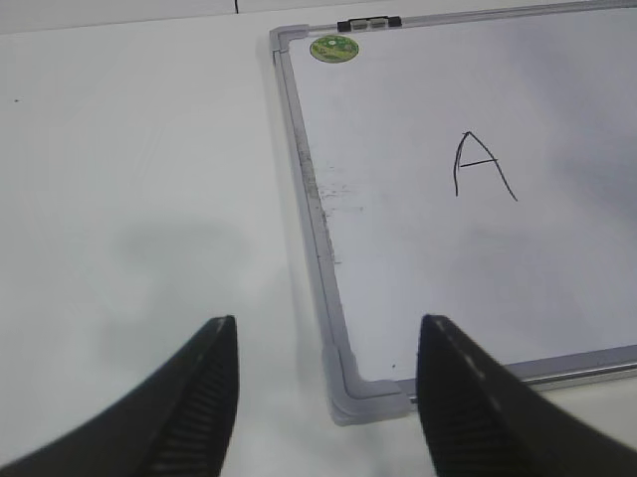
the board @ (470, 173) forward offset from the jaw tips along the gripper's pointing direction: 31.4 centimetres
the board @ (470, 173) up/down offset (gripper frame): down 4.1 centimetres
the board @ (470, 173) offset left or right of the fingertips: right 12.8 centimetres
